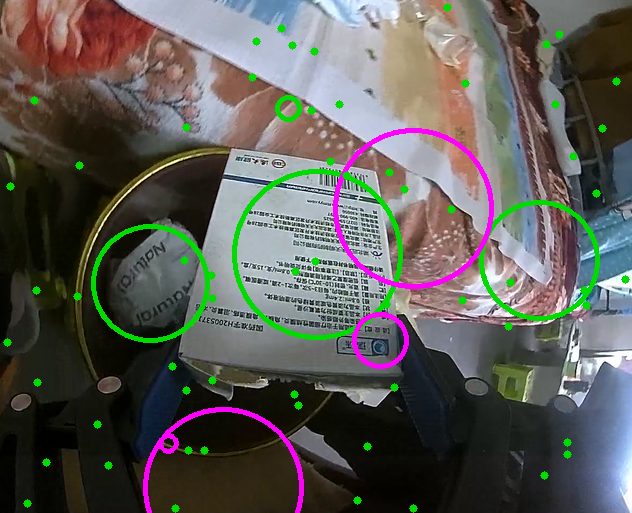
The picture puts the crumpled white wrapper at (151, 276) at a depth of 36.0cm.
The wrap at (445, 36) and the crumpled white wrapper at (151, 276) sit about 51.1cm from each other.
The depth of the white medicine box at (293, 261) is 11.4cm.
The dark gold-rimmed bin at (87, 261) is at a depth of 16.7cm.
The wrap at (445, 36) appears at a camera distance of 36.4cm.
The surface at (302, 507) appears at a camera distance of 27.7cm.
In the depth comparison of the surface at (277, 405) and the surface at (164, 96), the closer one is the surface at (164, 96).
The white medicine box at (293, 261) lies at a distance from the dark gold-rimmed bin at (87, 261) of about 14.1cm.
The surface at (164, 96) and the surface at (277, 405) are 27.7cm apart.
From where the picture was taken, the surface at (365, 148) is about 25.7cm away.
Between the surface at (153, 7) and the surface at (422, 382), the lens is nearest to the surface at (422, 382).
